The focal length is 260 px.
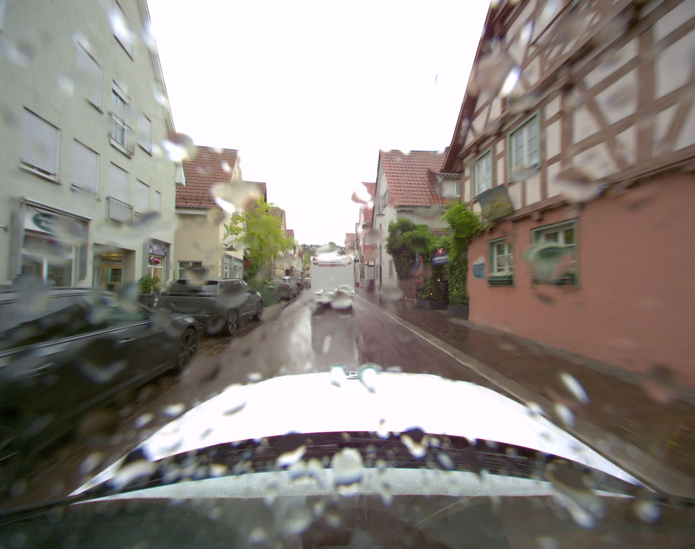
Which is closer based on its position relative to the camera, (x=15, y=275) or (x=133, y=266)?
(x=15, y=275)

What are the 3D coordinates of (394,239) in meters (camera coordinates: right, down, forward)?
(2.23, -1.74, 13.72)

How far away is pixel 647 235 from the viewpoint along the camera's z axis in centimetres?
383

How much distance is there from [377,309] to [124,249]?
10128 millimetres

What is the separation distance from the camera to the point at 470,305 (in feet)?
27.7

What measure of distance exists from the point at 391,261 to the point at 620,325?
1343 cm

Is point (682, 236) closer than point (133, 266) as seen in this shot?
Yes

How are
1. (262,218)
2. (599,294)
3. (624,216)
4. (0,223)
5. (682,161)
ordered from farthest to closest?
1. (262,218)
2. (0,223)
3. (599,294)
4. (624,216)
5. (682,161)

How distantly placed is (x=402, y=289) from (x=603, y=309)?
10.9 m

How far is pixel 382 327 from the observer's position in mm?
8017

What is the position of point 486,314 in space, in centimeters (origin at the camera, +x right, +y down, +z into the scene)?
(394, 121, 766)

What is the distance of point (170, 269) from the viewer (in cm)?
1265

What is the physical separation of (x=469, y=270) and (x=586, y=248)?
12.3 ft

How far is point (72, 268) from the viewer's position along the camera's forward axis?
24.3 feet

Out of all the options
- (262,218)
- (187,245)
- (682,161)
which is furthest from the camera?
(187,245)

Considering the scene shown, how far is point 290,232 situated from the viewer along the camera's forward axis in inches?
2043

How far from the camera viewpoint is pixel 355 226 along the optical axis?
48461 mm

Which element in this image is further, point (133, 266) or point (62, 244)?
point (133, 266)

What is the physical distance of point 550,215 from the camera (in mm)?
5436

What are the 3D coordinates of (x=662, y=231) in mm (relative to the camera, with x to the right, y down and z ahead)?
(4345, -575, 3639)

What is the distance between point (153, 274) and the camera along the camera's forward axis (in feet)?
37.7

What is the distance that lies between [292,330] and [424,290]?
23.5ft

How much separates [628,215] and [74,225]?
12.5 m
